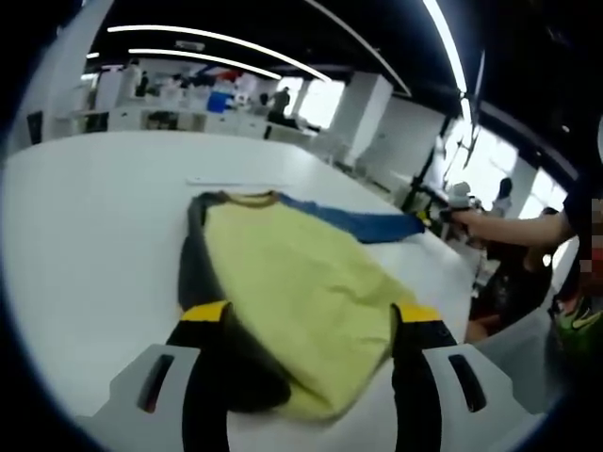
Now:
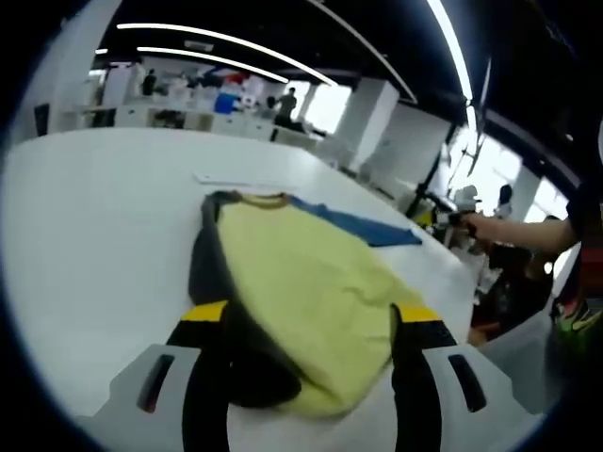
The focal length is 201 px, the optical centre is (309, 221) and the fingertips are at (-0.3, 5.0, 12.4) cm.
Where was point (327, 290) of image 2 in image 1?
[317, 290]
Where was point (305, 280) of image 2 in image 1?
[294, 280]
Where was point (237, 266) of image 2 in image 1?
[224, 268]
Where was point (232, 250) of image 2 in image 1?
[219, 253]
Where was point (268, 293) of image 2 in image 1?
[255, 295]
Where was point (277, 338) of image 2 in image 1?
[265, 342]
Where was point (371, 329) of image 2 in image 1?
[364, 329]
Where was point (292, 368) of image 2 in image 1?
[280, 372]
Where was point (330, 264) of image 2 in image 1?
[319, 262]
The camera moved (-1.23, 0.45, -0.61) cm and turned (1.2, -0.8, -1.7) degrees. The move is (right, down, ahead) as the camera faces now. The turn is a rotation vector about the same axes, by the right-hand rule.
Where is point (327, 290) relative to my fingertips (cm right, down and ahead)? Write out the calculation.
Match in image 1: (317, 290)
Lens distortion: small
Corrected for the turn = (317, 290) rotated by (-1.2, 0.8, 1.7) degrees = (318, 295)
Shift in x = 318 − 327 = -9 px, too small to triangulate
Estimated depth ≈ 25.8 cm
Right of the camera ≈ 2.5 cm
Down from the camera ≈ 9.3 cm
From the fingertips = (right, down, depth) − fingertips = (2.5, 9.3, 25.8) − (-0.3, 5.0, 12.4) = (2.8, 4.3, 13.4) cm
Between the fingers? no
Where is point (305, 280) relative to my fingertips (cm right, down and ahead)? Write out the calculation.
Match in image 1: (294, 280)
Lens distortion: small
Corrected for the turn = (294, 280) rotated by (-1.2, 0.8, 1.7) degrees = (295, 284)
Shift in x = 295 − 305 = -10 px
Pixels from centre = 295 − 309 = -14 px
Depth = (focal length × move right − pixels from centre × move ahead) ÷ shift = (201 × (-1.23) − (-14) × (-0.61)) ÷ (-10) = (-247.23 − 8.54) ÷ (-10) = -255.77 ÷ (-10) = 25.6 cm
Right of the camera ≈ -0.4 cm
Down from the camera ≈ 7.7 cm
From the fingertips = (right, down, depth) − fingertips = (-0.4, 7.7, 25.6) − (-0.3, 5.0, 12.4) = (-0.1, 2.7, 13.2) cm
Between the fingers? no
